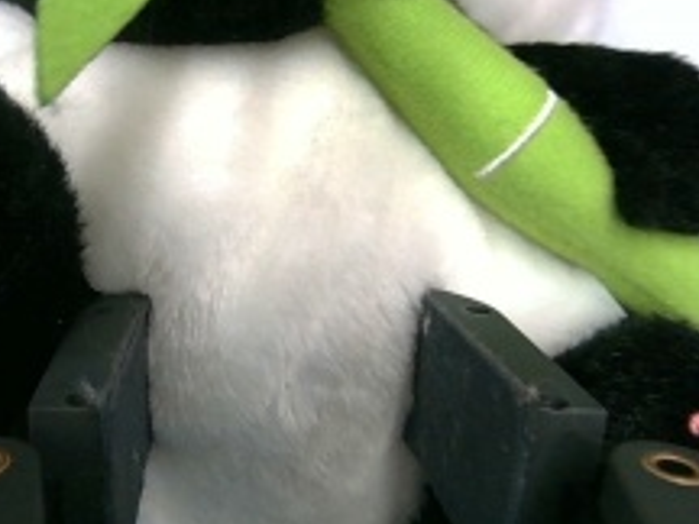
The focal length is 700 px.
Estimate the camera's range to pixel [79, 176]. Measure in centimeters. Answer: 9.0 cm
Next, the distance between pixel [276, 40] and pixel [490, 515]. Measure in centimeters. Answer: 6.8 cm
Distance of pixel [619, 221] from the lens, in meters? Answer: 0.104 m
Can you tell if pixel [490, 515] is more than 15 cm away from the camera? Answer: No
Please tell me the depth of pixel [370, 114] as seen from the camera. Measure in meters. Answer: 0.102 m
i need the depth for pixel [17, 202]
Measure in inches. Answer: 2.9 in
